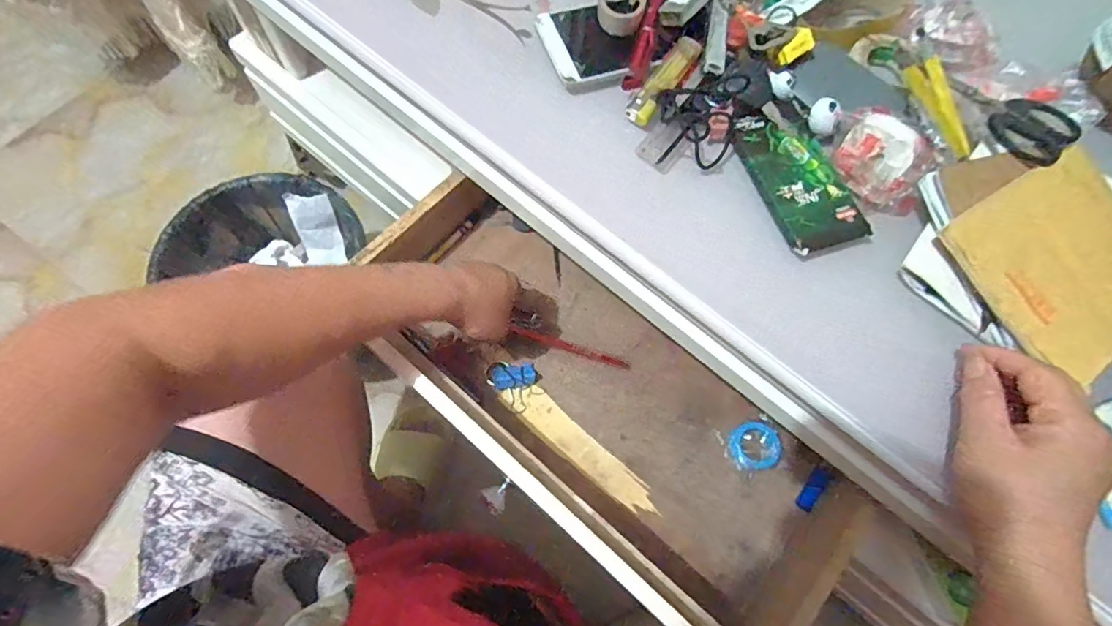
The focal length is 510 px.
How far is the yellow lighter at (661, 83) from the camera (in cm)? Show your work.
Opposite edges: (694, 40), (630, 122)
True size ≈ 8.1 cm
Apparent size = sqrt((694 - 630)^2 + (122 - 40)^2) = 104 px
Distance from the camera = focal length * true size / apparent size = 510 * 8.1 / 104 = 39.7 cm
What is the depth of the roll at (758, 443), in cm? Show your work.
Opposite edges: (726, 446), (782, 446)
True size ≈ 5.5 cm
Apparent size = 782 - 726 = 56 px
Distance from the camera = focal length * true size / apparent size = 510 * 5.5 / 56 = 50.1 cm
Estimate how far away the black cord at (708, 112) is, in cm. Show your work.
Opposite edges: (705, 77), (705, 170)
True size ≈ 7.0 cm
Apparent size = 170 - 77 = 93 px
Distance from the camera = focal length * true size / apparent size = 510 * 7.0 / 93 = 38.4 cm
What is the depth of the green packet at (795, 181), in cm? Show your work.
Opposite edges: (765, 123), (836, 247)
True size ≈ 10.4 cm
Apparent size = sqrt((836 - 765)^2 + (247 - 123)^2) = 143 px
Distance from the camera = focal length * true size / apparent size = 510 * 10.4 / 143 = 37.1 cm
